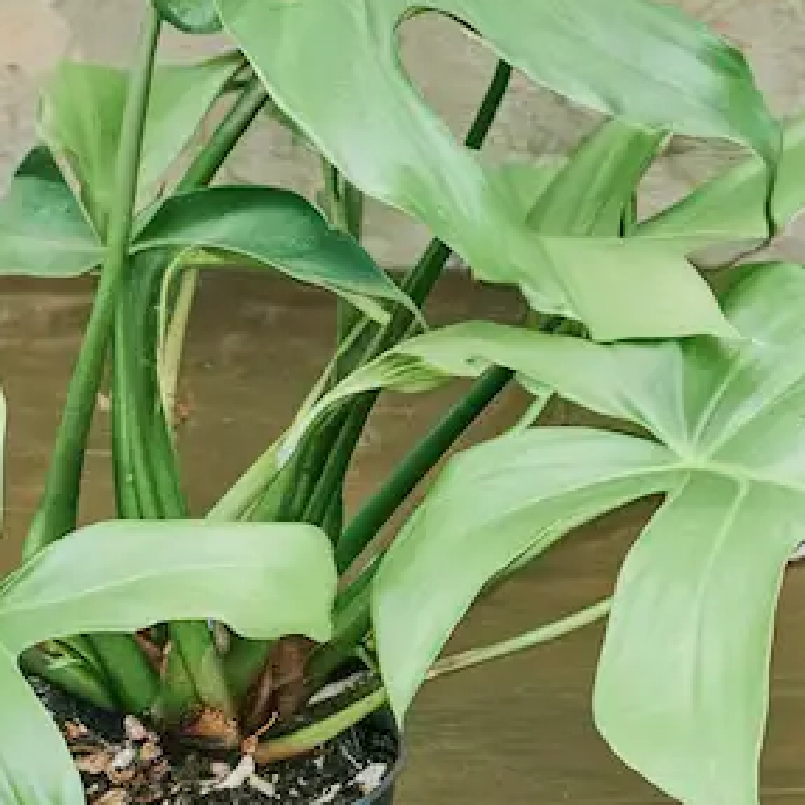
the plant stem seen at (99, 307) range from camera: 1.29 meters.
